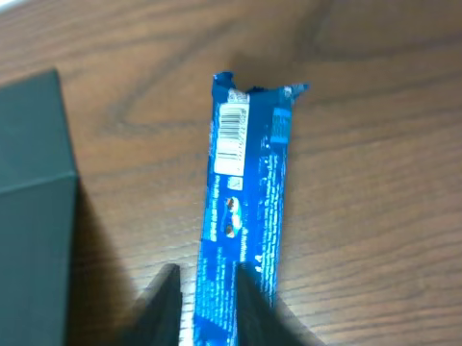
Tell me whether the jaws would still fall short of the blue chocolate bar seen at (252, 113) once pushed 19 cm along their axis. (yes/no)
no
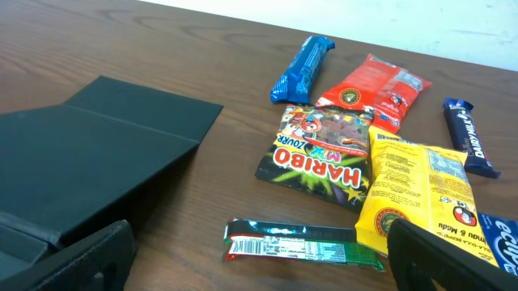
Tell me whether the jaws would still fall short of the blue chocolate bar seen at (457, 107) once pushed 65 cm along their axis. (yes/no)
no
